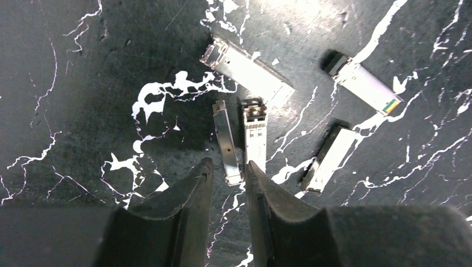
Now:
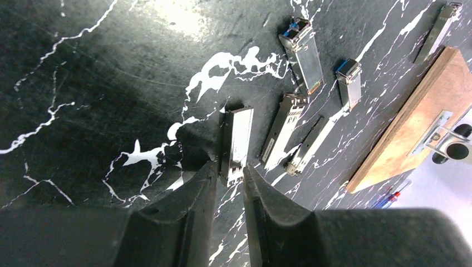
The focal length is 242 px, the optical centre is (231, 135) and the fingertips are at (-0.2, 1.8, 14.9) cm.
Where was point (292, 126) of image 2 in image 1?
[263, 139]
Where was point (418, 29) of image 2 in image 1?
out of view
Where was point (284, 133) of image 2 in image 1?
[253, 147]
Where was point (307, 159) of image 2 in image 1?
[325, 176]
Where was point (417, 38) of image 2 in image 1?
out of view
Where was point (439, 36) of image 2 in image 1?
out of view
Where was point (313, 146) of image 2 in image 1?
[328, 159]
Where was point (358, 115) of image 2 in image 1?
[430, 118]
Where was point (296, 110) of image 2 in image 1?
[256, 123]
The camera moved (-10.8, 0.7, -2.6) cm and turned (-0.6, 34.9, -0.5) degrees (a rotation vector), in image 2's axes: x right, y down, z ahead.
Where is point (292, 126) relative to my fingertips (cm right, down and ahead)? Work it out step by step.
Same point in image 1: (263, 139)
Lens distortion: small
With the camera's turn undone = (263, 139) rotated by (0.6, -34.9, 0.5) degrees = (106, 136)
Shift in x = 106 - 292 = -186 px
Pixels from centre = 106 - 231 = -125 px
Depth = (focal length · move right - pixels from centre · move ahead) / shift = (242 · (-10.8) - (-125) · (-2.6)) / (-186) = (-2613.6 - 325) / (-186) = -2938.6 / (-186) = 15.8 cm
Right of the camera = (x - centre x) · depth / focal length = (292 - 231) · 15.8 / 242 = 4.0 cm
Down from the camera = (y - centre y) · depth / focal length = (126 - 135) · 15.8 / 242 = -0.6 cm
From the fingertips = (right, down, depth) - fingertips = (4.0, -0.6, 15.8) - (-0.2, 1.8, 14.9) = (4.2, -2.4, 0.9) cm
Between the fingers? no
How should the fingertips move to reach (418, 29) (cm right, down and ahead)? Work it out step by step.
Same point in image 1: out of view, so can't triangulate
Estimated depth ≈ 21.4 cm
Right of the camera ≈ 16.9 cm
Down from the camera ≈ -9.6 cm
From the fingertips = (right, down, depth) - fingertips = (16.9, -9.6, 21.4) - (-0.2, 1.8, 14.9) = (17.1, -11.4, 6.5) cm
Between the fingers? no
